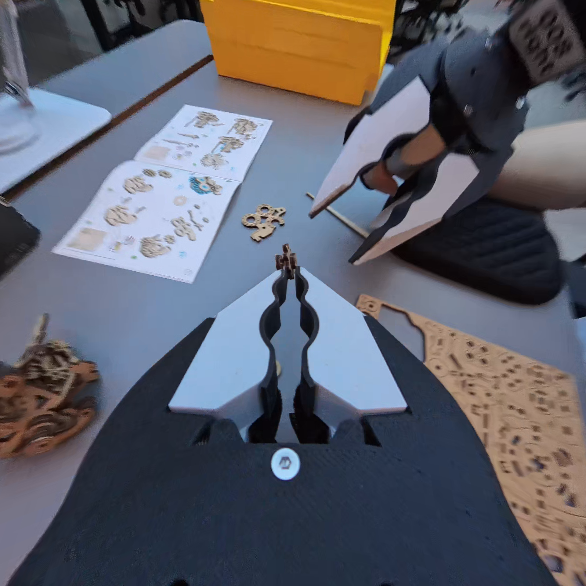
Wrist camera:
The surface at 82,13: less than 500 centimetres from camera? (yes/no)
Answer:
Yes
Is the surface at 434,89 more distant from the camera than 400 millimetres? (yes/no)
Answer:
No
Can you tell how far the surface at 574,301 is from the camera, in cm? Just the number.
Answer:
37.2
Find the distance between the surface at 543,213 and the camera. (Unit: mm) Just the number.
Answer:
304
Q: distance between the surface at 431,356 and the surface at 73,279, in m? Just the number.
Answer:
0.322
